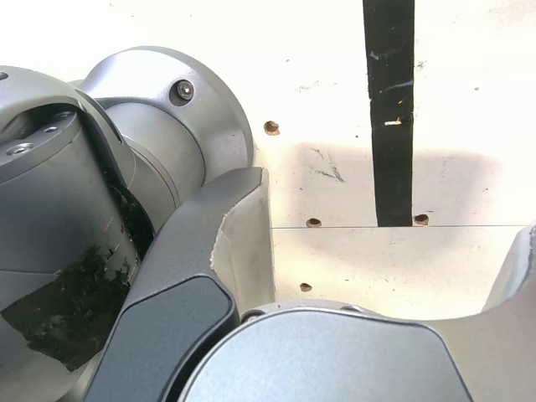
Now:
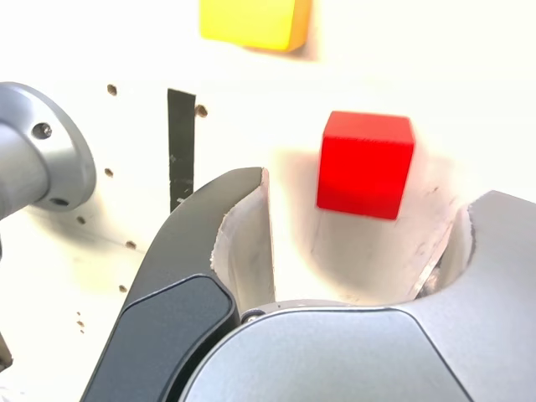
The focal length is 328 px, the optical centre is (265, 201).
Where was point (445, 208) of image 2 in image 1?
out of view
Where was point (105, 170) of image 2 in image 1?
[266, 126]
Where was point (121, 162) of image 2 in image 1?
[288, 102]
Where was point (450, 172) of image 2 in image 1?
out of view
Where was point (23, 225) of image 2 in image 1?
hidden
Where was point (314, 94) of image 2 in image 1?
out of view
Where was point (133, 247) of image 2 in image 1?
[317, 225]
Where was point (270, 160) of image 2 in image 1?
out of view
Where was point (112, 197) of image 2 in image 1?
[281, 162]
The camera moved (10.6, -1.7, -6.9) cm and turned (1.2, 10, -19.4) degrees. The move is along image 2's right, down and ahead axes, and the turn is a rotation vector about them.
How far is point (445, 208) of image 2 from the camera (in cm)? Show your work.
In image 1: out of view, so can't triangulate
Depth by eye ≈ 18.9 cm
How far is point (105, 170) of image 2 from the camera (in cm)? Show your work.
In image 1: (266, 126)
Lens distortion: small
Corrected for the turn = (266, 126) rotated by (-1.2, -10, 19.4) degrees = (233, 127)
Disparity in x = 233 - 105 = 128 px
Pixels from centre = 233 - 265 = -32 px
Depth = (focal length × move right - pixels from centre × move ahead) / disparity = (328 × 10.6 - (-32) × (-6.9)) / 128 = (3476.8 - 220.8) / 128 = 3256 / 128 = 25.4 cm
